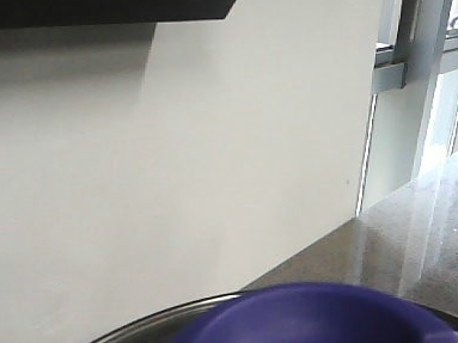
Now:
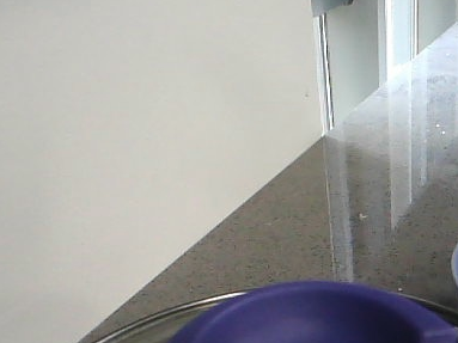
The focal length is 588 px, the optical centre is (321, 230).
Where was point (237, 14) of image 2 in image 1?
[306, 116]
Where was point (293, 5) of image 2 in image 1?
[353, 110]
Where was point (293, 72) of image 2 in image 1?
[341, 163]
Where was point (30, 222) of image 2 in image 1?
[116, 264]
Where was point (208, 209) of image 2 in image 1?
[246, 268]
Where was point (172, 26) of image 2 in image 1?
[255, 124]
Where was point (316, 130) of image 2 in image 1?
[349, 212]
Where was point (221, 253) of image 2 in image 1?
hidden
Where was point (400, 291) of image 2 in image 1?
out of view
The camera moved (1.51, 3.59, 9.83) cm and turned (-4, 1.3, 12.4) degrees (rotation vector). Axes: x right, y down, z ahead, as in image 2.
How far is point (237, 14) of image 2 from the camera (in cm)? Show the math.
In image 1: (306, 116)
Lens distortion: small
Without the rotation = (306, 116) rotated by (4, -1.3, -12.4) degrees = (263, 80)
Parallax in y = 80 - 14 = 66 px
Pixels from centre = 80 - 230 = -150 px
Depth = (focal length * move down - pixels from centre * move ahead) / parallax = (588 * 3.59 - (-150) * 9.83) / 66 = (2110.92 - (-1474.5)) / 66 = 3585.42 / 66 = 54.3 cm
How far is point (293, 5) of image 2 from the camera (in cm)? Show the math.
In image 1: (353, 110)
Lens distortion: small
Without the rotation = (353, 110) rotated by (4, -1.3, -12.4) degrees = (309, 64)
Parallax in y = 64 - 5 = 59 px
Pixels from centre = 64 - 230 = -166 px
Depth = (focal length * move down - pixels from centre * move ahead) / parallax = (588 * 3.59 - (-166) * 9.83) / 59 = (2110.92 - (-1631.78)) / 59 = 3742.7 / 59 = 63.4 cm
